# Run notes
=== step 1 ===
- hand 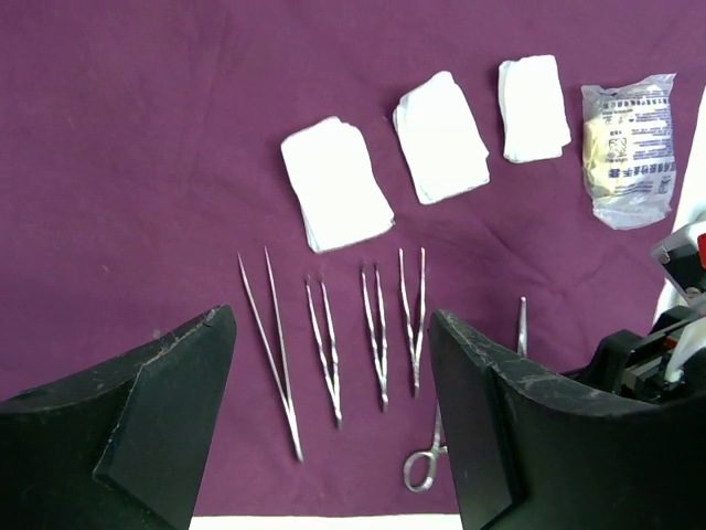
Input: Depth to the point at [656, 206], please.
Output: 14.2 inches
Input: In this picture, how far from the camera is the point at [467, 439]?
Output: 4.0 inches
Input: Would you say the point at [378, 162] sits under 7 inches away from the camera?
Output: No
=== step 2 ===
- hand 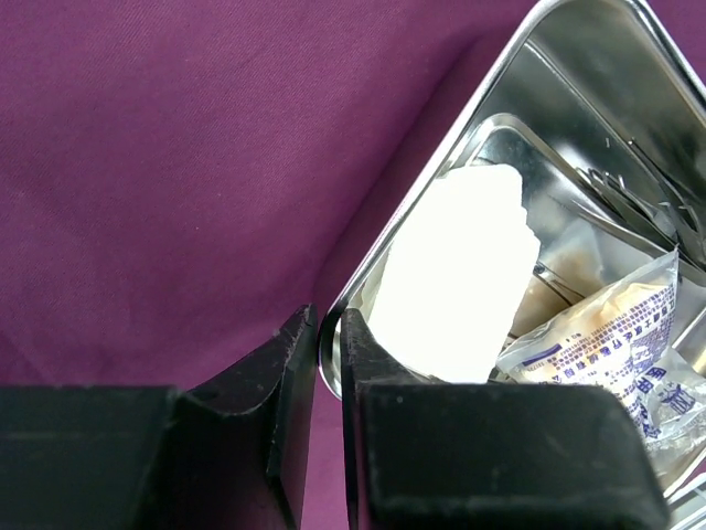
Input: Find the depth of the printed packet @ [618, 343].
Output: 7.5 inches
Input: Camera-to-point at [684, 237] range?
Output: 8.7 inches
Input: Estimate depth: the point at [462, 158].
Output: 6.9 inches
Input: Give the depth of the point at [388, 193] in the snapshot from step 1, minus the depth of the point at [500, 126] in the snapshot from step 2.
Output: 4.0 inches
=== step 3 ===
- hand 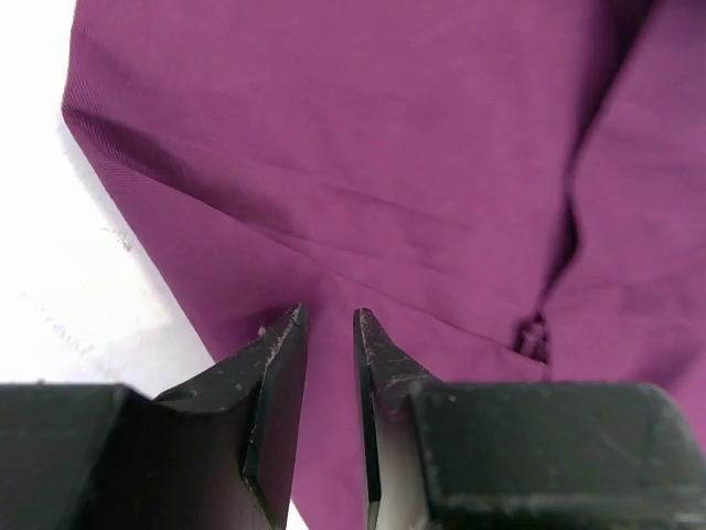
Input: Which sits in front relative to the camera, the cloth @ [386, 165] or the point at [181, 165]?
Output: The point at [181, 165]
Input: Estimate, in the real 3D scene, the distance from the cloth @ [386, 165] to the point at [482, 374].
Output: 4.5 inches
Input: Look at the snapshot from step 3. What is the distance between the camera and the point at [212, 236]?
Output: 5.4 inches
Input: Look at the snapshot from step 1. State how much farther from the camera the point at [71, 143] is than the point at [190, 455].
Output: 3.9 inches
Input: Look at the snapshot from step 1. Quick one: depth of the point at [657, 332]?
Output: 8.9 inches
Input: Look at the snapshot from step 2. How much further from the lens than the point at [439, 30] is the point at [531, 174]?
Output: 1.2 inches
